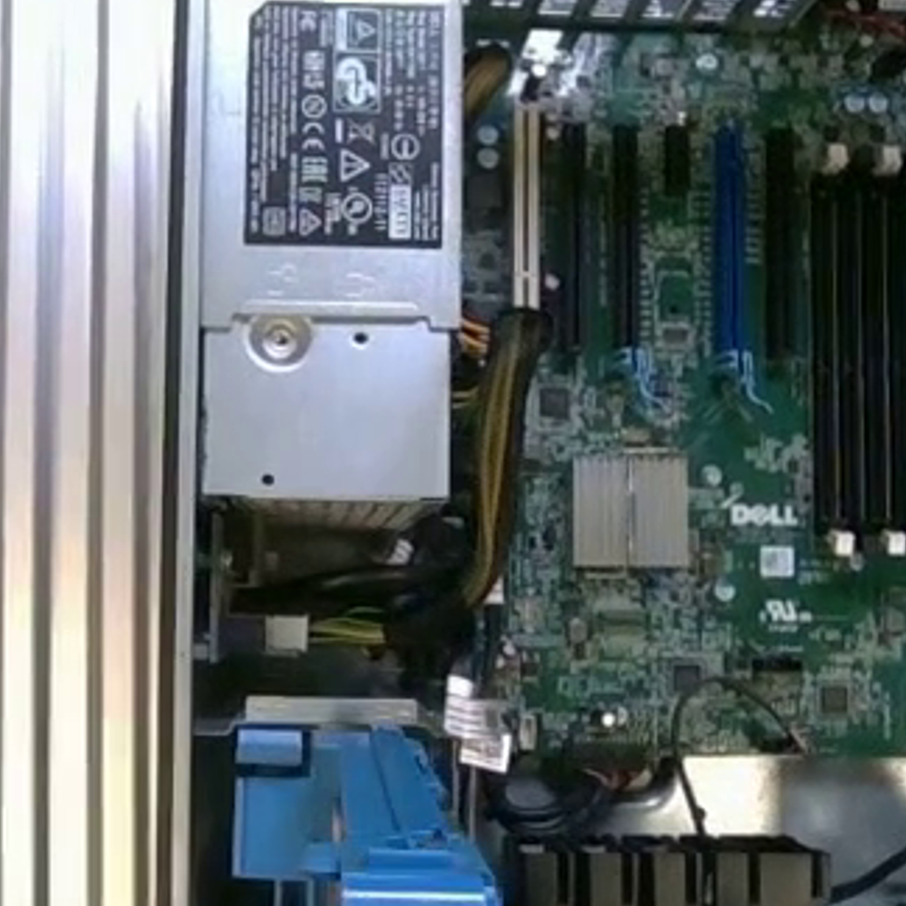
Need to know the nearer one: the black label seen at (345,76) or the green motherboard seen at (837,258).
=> black label
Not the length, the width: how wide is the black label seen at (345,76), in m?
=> 0.050
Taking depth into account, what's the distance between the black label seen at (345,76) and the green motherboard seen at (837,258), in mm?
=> 243
